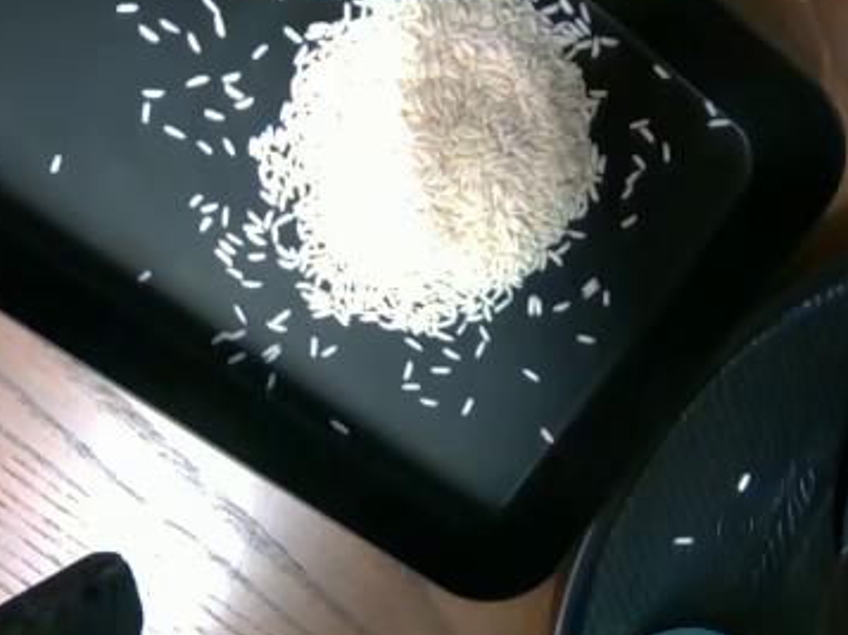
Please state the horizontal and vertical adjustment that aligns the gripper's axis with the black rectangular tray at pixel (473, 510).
Move 3 mm left and 106 mm down.

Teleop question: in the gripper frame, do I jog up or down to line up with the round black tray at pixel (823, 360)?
Move the gripper down.

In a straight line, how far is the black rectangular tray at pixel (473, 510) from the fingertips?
Close to 176 mm.

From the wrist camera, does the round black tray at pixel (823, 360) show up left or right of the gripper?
Hmm, right.

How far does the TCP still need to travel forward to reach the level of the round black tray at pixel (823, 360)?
Close to 172 mm.

